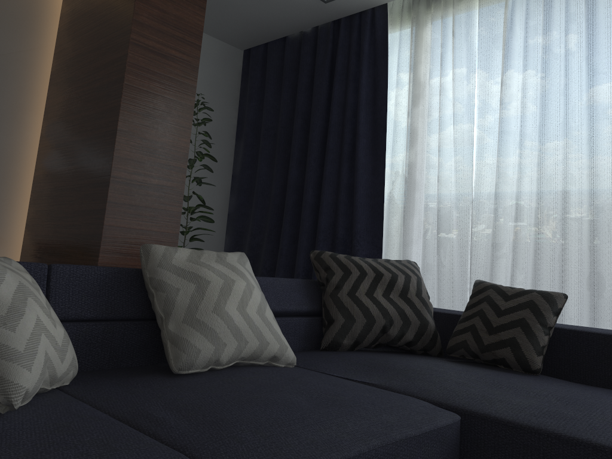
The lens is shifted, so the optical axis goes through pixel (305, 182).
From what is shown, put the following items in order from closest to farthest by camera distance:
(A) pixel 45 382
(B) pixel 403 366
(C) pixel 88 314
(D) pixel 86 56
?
(A) pixel 45 382 → (C) pixel 88 314 → (B) pixel 403 366 → (D) pixel 86 56

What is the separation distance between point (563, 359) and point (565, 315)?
683mm

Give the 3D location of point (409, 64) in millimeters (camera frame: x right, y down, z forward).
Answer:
(726, -827, 3715)

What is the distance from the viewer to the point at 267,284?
2249mm

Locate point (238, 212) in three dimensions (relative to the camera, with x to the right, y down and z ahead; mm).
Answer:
(-571, 255, 4484)

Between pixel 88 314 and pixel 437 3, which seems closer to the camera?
pixel 88 314

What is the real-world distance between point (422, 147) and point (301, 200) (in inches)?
41.9

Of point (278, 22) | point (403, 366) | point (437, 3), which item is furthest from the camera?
point (278, 22)

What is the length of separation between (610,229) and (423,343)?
1.18 metres

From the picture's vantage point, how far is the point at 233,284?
1771 millimetres

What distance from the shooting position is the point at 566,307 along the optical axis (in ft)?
8.92

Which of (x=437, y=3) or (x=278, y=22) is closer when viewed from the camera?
(x=437, y=3)

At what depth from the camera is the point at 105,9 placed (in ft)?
10.2

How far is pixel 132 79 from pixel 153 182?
57 centimetres

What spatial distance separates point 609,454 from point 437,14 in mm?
2940

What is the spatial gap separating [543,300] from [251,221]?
8.54 ft

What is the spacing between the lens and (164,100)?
9.76 ft

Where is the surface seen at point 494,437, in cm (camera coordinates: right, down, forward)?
(51, 69, 143)

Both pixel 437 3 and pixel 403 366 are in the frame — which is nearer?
pixel 403 366

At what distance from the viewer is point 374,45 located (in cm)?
386

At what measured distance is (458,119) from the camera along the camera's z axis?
3.33 meters

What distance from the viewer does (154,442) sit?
40.4 inches

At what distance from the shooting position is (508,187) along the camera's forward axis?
3.05 metres
